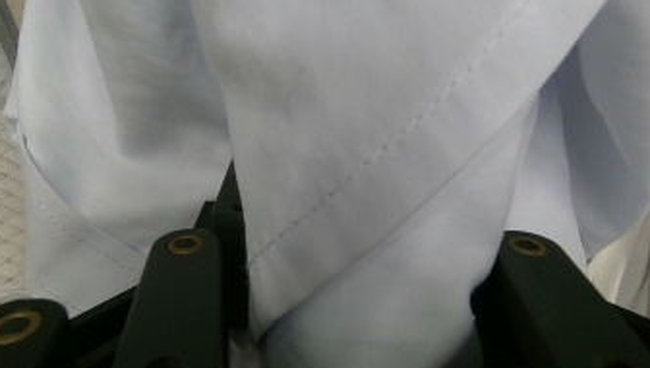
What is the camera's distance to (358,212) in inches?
2.43

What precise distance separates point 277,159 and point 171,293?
1.02 inches

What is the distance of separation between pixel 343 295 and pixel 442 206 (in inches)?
0.81

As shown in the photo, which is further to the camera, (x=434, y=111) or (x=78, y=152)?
(x=78, y=152)

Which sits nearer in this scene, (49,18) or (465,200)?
(465,200)

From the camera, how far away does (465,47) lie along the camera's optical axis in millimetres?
56

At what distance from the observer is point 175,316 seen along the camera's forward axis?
58 millimetres

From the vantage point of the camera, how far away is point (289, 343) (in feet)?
0.229

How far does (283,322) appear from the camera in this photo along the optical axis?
2.77 inches

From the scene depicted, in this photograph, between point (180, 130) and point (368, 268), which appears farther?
point (180, 130)

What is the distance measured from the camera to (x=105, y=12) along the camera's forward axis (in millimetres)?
96

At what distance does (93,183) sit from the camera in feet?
0.378

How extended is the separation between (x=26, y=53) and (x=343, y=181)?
10.0cm

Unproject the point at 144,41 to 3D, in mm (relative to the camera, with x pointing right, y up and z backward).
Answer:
(-44, 35, -100)

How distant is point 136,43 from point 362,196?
73 millimetres

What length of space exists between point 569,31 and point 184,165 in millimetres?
97

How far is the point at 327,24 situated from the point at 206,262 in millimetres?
43

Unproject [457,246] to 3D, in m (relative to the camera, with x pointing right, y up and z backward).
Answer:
(0.020, -0.010, -0.066)

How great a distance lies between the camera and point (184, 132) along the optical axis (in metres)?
0.118

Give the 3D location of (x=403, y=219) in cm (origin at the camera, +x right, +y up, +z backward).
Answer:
(1.1, -0.5, -6.1)

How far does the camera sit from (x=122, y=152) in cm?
11.7
